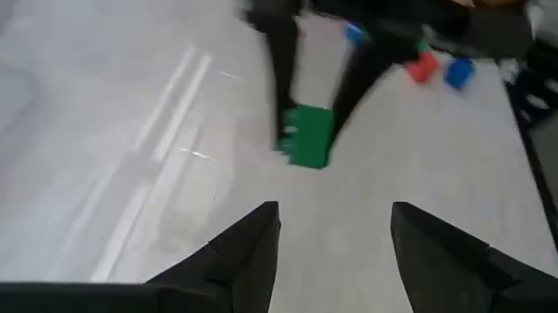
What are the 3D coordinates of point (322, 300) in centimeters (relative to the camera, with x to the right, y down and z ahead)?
(3.6, 11.8, 27.6)

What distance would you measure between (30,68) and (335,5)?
0.303 m

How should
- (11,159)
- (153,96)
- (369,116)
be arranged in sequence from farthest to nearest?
(369,116), (153,96), (11,159)

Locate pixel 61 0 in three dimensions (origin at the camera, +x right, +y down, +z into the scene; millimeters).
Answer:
(-239, -172, 386)

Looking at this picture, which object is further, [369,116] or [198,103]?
[369,116]

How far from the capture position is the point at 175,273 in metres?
0.064

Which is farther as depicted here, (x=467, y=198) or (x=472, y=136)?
(x=472, y=136)

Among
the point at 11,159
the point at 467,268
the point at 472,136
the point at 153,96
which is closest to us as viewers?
the point at 467,268

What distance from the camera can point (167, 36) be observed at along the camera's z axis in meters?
0.400

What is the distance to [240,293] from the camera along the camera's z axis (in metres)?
0.066

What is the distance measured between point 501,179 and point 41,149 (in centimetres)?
49.8

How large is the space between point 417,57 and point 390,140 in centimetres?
24.9

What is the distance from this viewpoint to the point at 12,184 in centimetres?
26.4

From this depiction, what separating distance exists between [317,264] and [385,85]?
0.929ft

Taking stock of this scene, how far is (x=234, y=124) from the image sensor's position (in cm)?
35.5

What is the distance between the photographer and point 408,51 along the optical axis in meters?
0.164

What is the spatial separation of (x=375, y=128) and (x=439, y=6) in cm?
25.8

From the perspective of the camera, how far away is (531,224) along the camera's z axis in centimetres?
39.2

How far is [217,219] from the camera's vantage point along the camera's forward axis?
0.292 m

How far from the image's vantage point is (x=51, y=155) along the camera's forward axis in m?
0.284

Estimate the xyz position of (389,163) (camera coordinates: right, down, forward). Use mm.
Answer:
(125, 8, 384)

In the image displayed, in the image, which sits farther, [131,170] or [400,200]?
[400,200]

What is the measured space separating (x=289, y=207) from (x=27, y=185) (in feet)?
0.686
